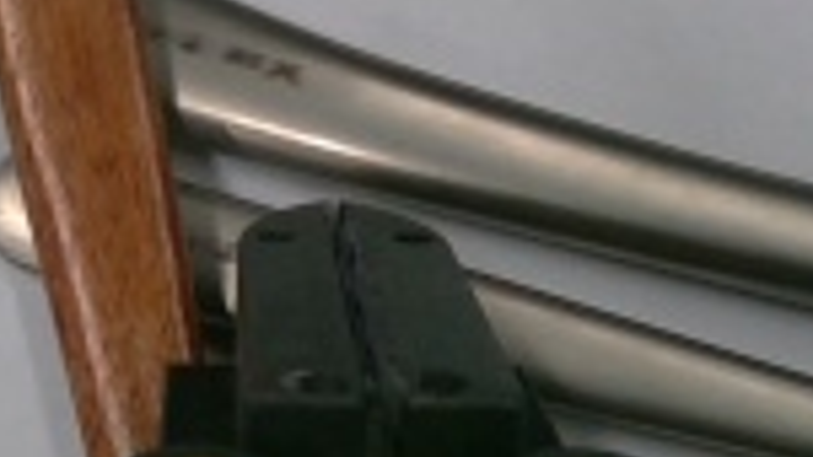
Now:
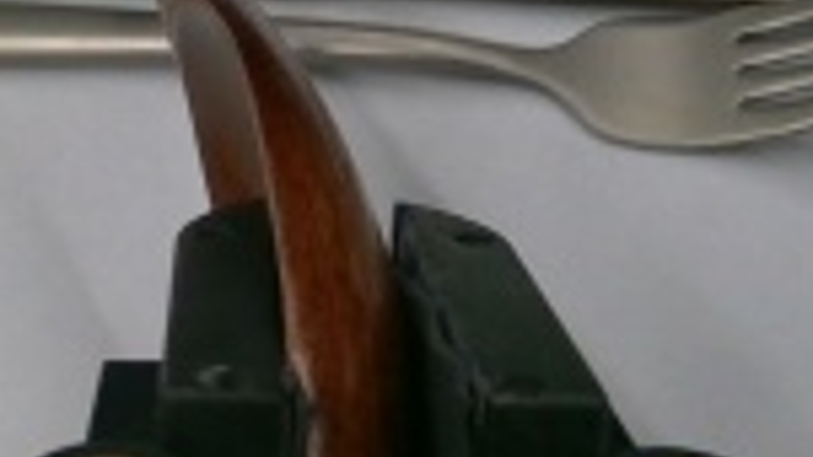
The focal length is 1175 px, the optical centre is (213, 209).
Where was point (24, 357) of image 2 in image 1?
out of view
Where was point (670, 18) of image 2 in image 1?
out of view
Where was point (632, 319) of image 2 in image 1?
out of view
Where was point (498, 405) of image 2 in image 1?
on the gripper
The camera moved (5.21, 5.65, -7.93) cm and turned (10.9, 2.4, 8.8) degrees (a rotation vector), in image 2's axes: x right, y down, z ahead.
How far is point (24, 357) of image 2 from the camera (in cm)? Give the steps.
Same point in image 1: out of view, so can't triangulate
Estimated depth ≈ 16.0 cm
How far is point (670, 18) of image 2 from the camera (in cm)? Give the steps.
Same point in image 1: out of view, so can't triangulate
Estimated depth ≈ 17.1 cm
